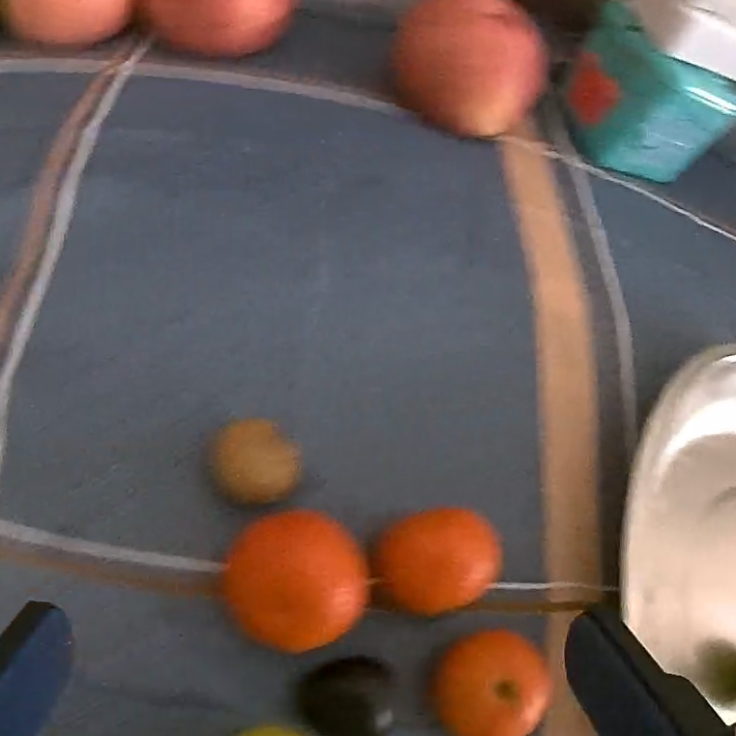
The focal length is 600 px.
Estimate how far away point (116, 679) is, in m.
0.16
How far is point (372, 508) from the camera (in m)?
0.19
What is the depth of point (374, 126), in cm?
25.6
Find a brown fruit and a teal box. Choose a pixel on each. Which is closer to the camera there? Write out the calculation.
Brown fruit: at (256, 463), depth ~ 17.2 cm
Teal box: at (653, 115), depth ~ 24.7 cm
Compare the depths: 17.2 < 24.7
Answer: brown fruit
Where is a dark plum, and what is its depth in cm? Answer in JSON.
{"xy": [348, 700], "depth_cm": 15.6}
